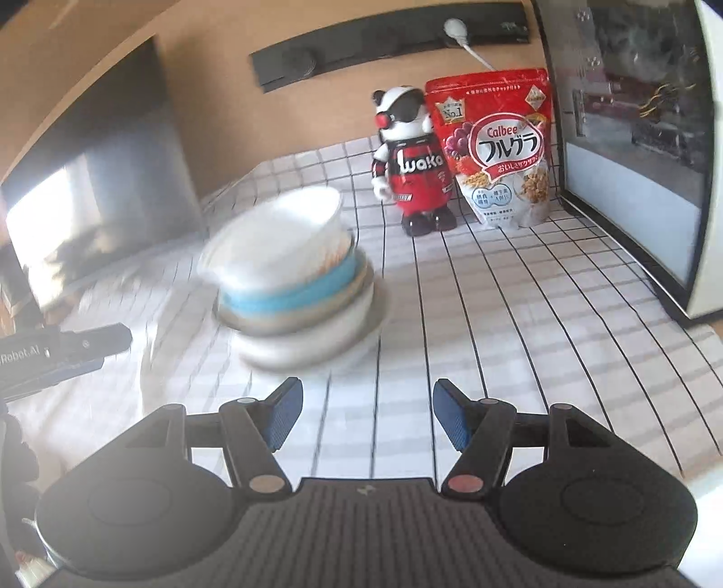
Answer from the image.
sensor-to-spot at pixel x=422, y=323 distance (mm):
364
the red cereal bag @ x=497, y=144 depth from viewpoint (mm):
432
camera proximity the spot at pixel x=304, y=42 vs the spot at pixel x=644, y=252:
spot at pixel x=644, y=252
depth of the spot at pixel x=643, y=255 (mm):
293
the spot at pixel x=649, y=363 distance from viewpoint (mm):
227
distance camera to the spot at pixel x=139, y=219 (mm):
550
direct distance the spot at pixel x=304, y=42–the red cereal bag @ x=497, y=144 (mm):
369
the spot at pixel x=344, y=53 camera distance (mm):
452
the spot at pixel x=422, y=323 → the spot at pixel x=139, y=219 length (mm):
584
